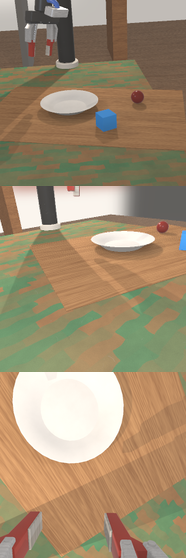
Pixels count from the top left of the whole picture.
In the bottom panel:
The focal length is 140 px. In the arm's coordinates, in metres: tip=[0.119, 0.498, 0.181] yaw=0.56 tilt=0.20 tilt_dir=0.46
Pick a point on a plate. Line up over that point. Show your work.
Plate: pixel (68, 410)
Going straight down, the gripper lands at: (64, 483)
Offset right in the picture ≈ 0.008 m
Offset up in the picture ≈ 0.128 m
Picture right, in the arm's axes = (cos(yaw), sin(yaw)) = (cos(0.56), sin(0.56)) = (0.847, 0.531)
Picture up, in the arm's axes = (-sin(yaw), cos(yaw)) = (-0.531, 0.847)
Move = offset right × picture right + offset up × picture up = 0.008 × (0.847, 0.531) + 0.128 × (-0.531, 0.847) = (-0.061, 0.113) m
New position = tip + move = (0.119, 0.498) + (-0.061, 0.113) = (0.058, 0.611) m
Distance to move = √((-0.061)² + 0.113²) = 0.128 m
Already lined up (within 0.02 m)? 0.128 ≥ 0.02, so no
